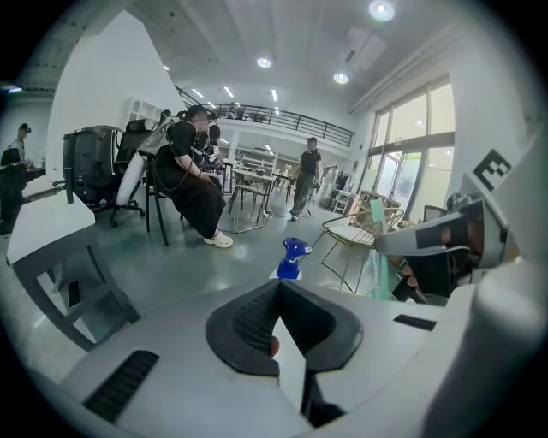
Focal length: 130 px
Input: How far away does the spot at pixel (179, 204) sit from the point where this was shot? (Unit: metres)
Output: 0.776
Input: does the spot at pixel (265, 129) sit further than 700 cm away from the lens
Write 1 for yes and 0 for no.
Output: 0
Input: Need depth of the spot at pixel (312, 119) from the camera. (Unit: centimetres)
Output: 470.1
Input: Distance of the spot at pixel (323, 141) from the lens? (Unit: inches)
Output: 194.6
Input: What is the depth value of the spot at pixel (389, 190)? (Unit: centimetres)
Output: 297.8
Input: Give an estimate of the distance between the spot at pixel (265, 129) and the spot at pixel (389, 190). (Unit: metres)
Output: 5.162
